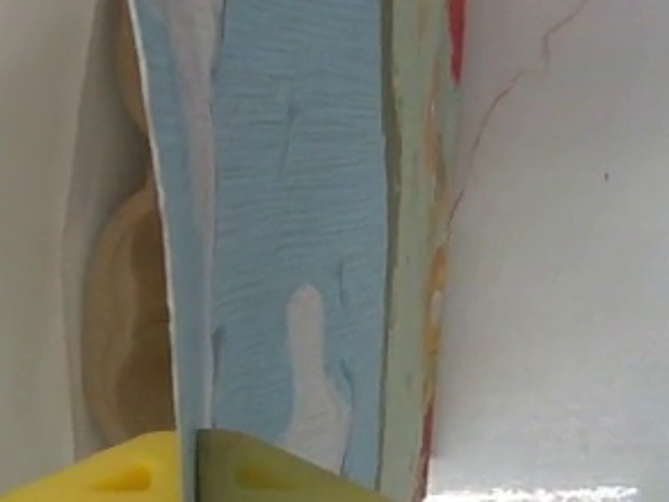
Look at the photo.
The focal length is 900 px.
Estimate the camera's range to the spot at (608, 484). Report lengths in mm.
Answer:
327 mm
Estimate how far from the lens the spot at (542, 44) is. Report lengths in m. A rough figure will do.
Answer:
0.31 m
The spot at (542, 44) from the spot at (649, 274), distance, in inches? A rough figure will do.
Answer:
3 in
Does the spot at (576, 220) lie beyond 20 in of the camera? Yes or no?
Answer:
no
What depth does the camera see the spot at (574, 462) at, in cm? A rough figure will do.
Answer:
33 cm
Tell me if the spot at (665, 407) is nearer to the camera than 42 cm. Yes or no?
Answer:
yes
